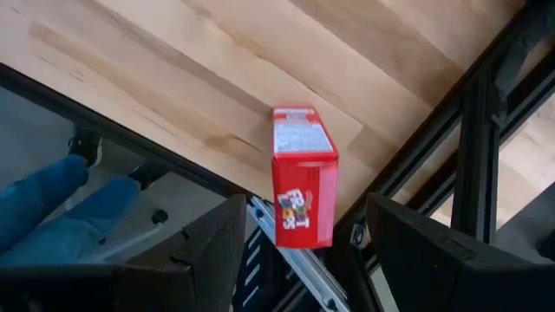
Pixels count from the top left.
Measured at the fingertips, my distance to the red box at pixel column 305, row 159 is 7 cm.
